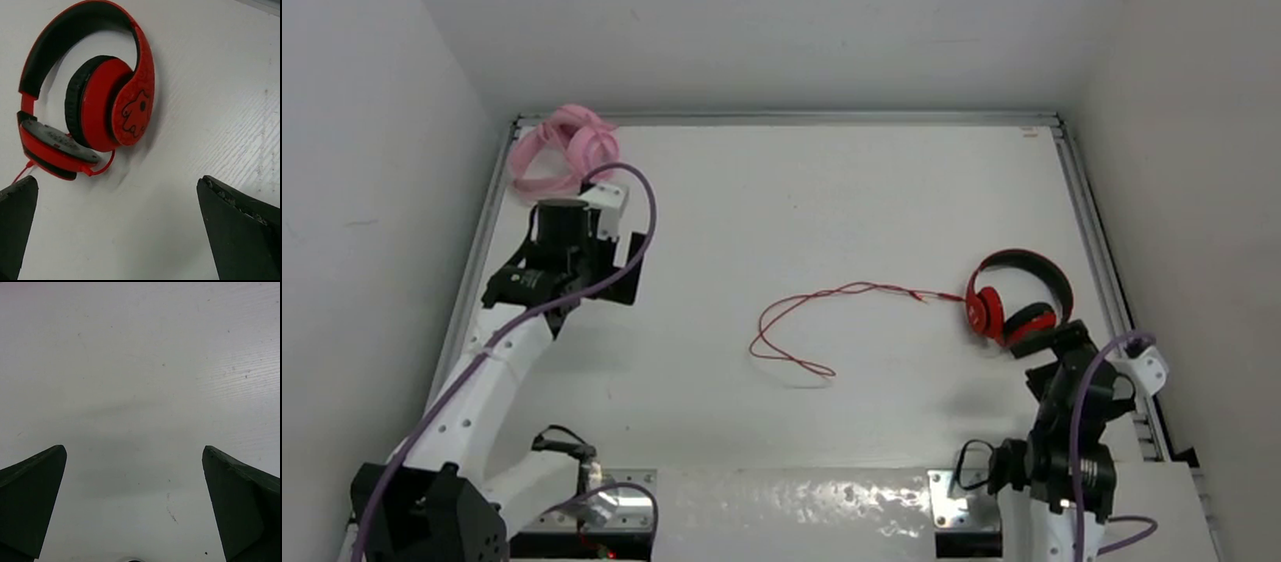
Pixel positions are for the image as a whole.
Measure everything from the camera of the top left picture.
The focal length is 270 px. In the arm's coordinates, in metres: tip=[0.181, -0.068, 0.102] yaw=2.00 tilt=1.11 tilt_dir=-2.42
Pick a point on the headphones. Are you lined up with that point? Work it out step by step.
Headphones: pixel (98, 98)
Spot straight below the gripper: (180, 184)
Offset right in the image ≈ -0.039 m
Offset up in the image ≈ 0.068 m
Image right, in the arm's axes = (cos(yaw), sin(yaw)) = (cos(2.00), sin(2.00)) = (-0.416, 0.909)
Image up, in the arm's axes = (-sin(yaw), cos(yaw)) = (-0.909, -0.416)
Move = offset right * image right + offset up * image up = -0.039 * (-0.416, 0.909) + 0.068 * (-0.909, -0.416) = (-0.046, -0.064) m
New position = tip + move = (0.181, -0.068) + (-0.046, -0.064) = (0.135, -0.132) m
Distance to move = sqrt((-0.046)^2 + (-0.064)^2) = 0.079 m
Lined up (within 0.02 m)? 0.079 >= 0.02, so no
